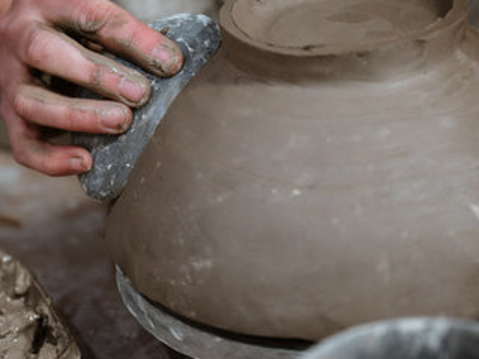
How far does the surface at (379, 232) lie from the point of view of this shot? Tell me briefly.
The depth is 31.9 inches.
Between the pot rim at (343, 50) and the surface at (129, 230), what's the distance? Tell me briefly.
Somewhere around 5.8 inches.
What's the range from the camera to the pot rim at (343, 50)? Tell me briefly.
Around 32.9 inches.
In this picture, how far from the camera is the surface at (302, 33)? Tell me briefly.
Its depth is about 34.8 inches.
